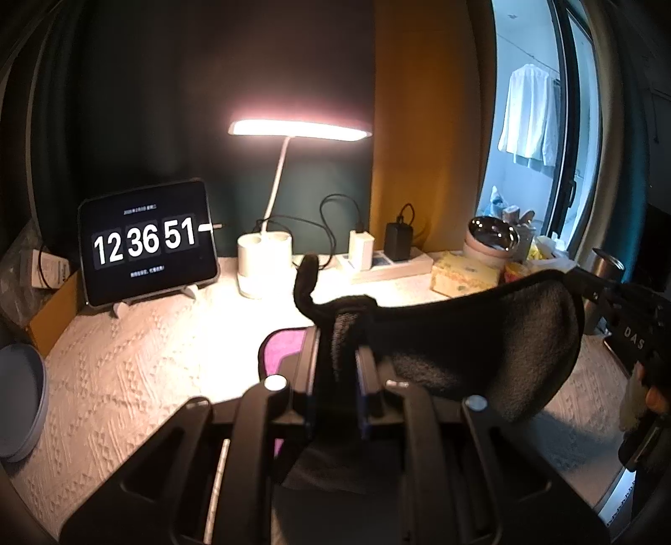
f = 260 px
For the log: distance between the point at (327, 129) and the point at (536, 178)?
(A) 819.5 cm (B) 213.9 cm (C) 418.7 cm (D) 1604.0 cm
(B) 213.9 cm
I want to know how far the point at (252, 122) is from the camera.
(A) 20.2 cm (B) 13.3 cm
(A) 20.2 cm
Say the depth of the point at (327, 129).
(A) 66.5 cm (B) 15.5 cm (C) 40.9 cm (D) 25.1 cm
(D) 25.1 cm
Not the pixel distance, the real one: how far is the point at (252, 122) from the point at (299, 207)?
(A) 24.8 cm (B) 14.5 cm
(A) 24.8 cm
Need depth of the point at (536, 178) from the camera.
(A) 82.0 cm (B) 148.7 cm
(B) 148.7 cm
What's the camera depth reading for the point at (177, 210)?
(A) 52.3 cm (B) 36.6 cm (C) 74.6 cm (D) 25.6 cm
(B) 36.6 cm
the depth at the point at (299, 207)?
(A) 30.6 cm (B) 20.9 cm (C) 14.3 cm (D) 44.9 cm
(D) 44.9 cm
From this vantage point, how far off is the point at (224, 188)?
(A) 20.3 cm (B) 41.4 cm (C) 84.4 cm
(B) 41.4 cm
